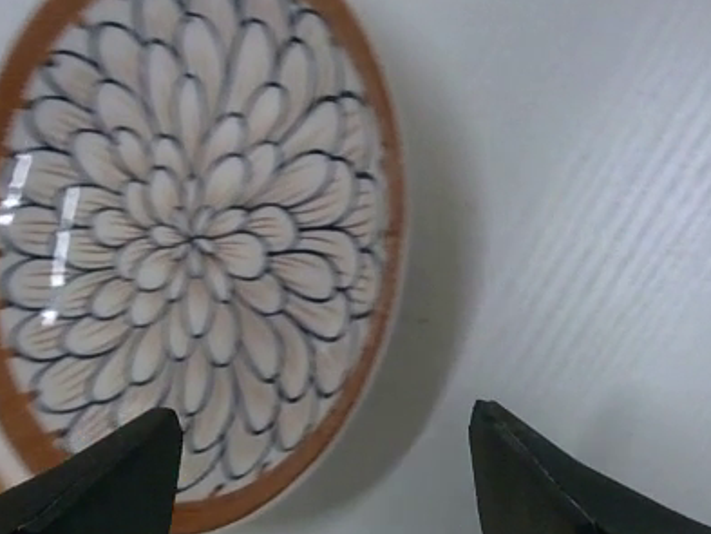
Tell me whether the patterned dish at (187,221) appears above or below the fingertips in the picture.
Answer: above
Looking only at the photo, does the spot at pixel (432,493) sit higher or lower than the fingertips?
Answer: lower
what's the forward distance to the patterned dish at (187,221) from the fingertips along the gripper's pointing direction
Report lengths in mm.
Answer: 129
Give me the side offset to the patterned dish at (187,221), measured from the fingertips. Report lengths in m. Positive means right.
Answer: -0.057
